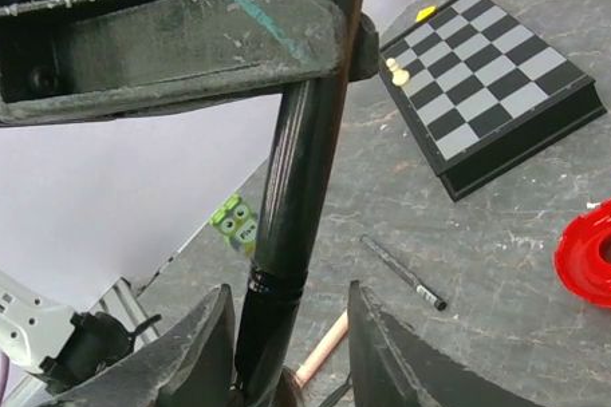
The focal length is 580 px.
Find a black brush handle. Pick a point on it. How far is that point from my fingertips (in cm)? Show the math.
Where the fingertips would meet: pixel (289, 297), depth: about 15.0 cm
Black brush handle: pixel (308, 123), depth: about 12.7 cm
Forward = object depth - fingertip depth = 12.7 - 15.0 = -2.3 cm
Right of the fingertips: about 0.4 cm
Down from the fingertips: about -4.0 cm
Straight-line distance = sqrt(forward^2 + right^2 + down^2) = sqrt((-2.3)^2 + 0.4^2 + (-4.0)^2) = 4.6 cm
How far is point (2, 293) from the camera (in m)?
0.508
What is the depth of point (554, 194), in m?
0.495
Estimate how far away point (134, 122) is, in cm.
84.5
